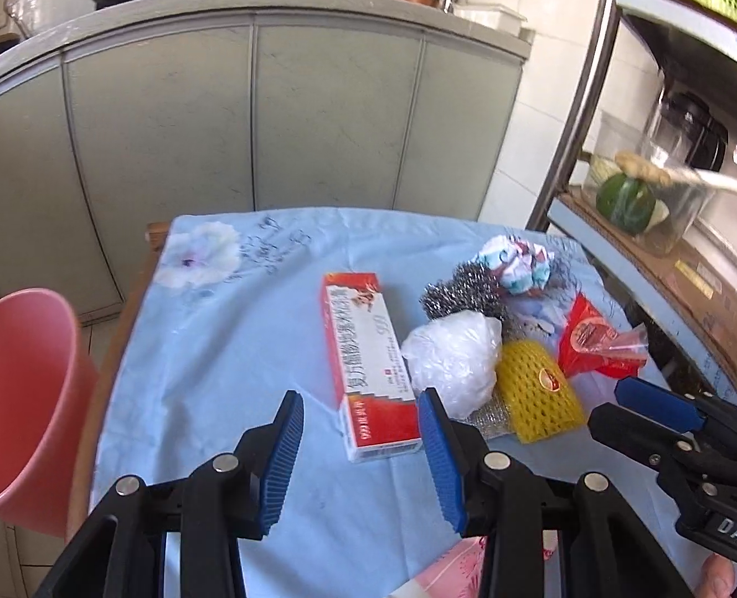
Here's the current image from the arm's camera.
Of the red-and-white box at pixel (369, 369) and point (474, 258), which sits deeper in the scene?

Point (474, 258).

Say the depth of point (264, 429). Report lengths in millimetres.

Approximately 92 mm.

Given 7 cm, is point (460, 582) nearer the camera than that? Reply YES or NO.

NO.

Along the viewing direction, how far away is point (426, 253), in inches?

Approximately 12.9 in.

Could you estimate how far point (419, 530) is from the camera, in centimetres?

Approximately 15.3 cm.

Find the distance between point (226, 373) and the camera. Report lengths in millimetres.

Approximately 208 mm.

